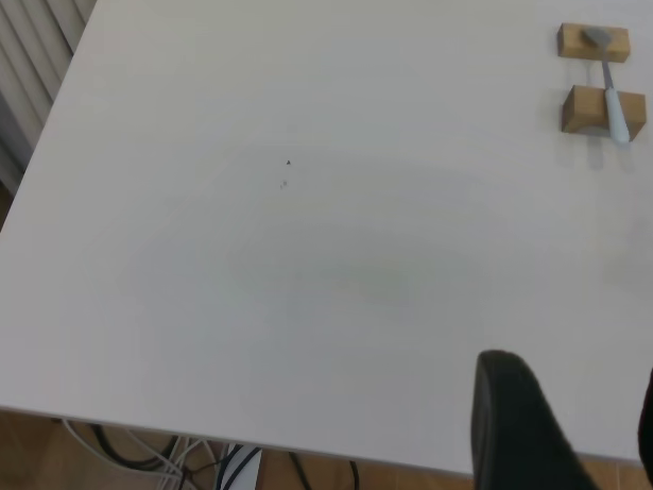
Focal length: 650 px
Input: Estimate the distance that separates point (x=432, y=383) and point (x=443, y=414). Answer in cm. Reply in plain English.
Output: Best guess: 2.3 cm.
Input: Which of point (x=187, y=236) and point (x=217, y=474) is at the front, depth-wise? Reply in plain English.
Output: Should be point (x=187, y=236).
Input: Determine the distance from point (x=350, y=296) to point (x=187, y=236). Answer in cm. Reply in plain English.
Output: approx 14.1 cm
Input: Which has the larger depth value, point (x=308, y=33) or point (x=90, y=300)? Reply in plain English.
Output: It would be point (x=308, y=33).
